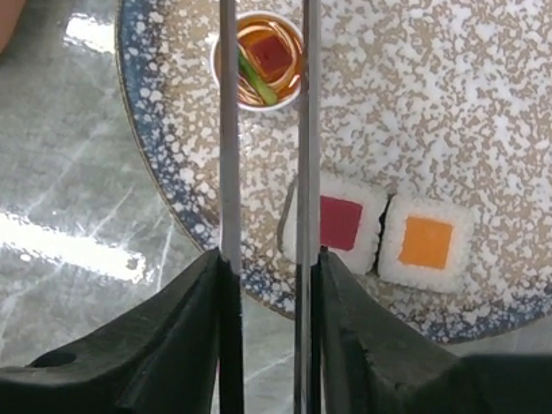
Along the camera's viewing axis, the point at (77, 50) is twenty-five centimetres out.
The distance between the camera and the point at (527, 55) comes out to twenty-five centimetres.
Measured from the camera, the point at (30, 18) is twenty-five centimetres away.
